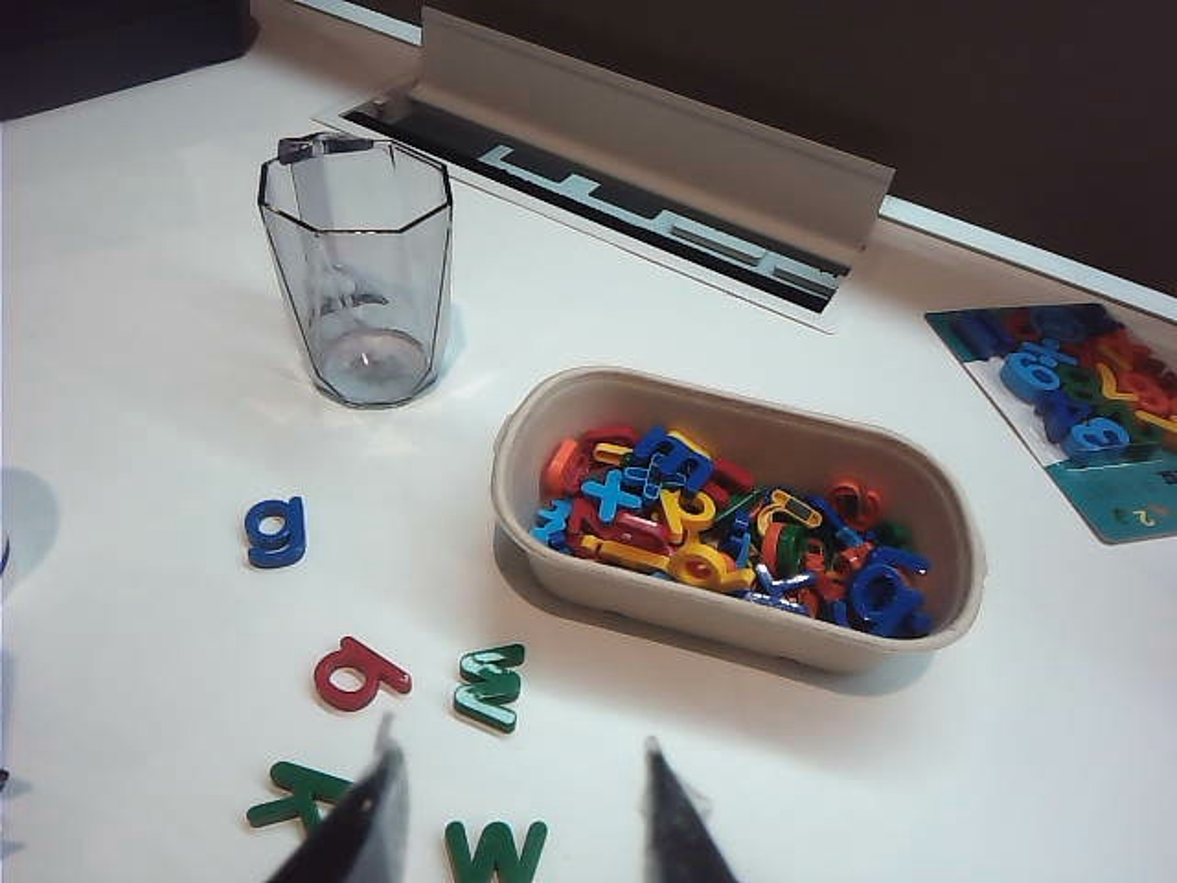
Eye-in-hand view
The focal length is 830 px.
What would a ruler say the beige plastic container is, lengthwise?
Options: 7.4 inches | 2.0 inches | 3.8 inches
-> 7.4 inches
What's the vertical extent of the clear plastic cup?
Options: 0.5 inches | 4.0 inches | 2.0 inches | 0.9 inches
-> 4.0 inches
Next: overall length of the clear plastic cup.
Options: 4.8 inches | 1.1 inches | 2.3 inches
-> 4.8 inches
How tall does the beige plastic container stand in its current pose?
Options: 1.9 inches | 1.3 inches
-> 1.9 inches
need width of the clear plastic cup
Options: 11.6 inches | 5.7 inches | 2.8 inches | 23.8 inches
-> 2.8 inches
